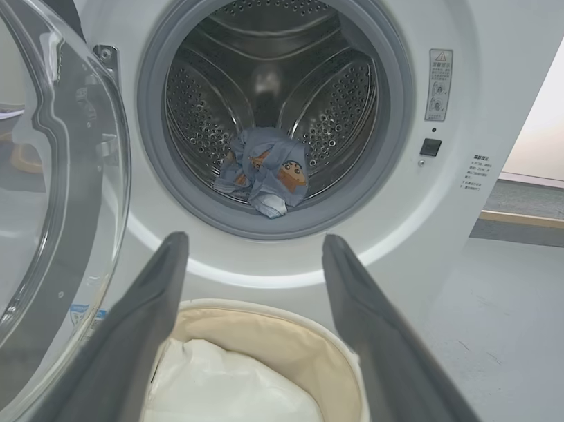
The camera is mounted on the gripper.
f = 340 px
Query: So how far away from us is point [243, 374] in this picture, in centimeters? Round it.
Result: Close to 55 centimeters.
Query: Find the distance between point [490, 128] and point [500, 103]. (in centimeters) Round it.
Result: Around 3 centimeters.
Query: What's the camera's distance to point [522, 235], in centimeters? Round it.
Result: 136 centimeters from the camera.
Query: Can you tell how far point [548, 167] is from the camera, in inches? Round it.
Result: That's 63 inches.
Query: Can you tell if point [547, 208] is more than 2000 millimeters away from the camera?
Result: No.
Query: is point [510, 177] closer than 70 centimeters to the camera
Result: No.
